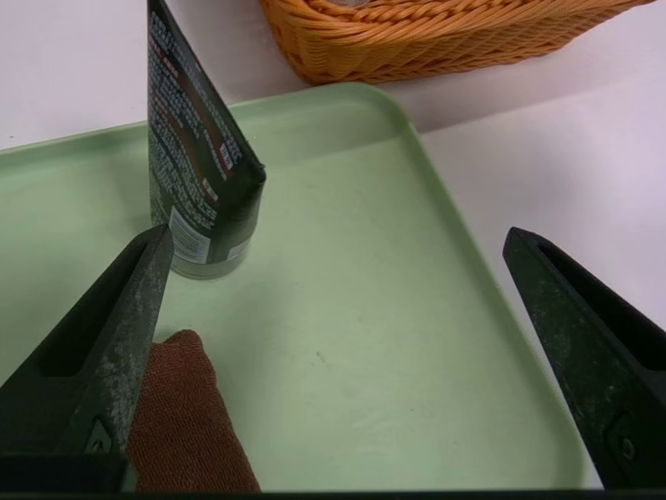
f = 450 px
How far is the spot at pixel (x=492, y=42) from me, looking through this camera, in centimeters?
Estimated at 30.1 cm.

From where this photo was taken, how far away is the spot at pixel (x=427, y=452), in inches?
Roughly 8.8 in.

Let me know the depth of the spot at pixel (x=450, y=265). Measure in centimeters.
Around 26.9 cm.

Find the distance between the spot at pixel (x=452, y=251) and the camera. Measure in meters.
It's about 0.272 m away.

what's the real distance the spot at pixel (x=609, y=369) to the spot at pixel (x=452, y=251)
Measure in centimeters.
I get 19.0 cm.

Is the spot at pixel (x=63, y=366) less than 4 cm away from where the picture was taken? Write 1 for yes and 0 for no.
0

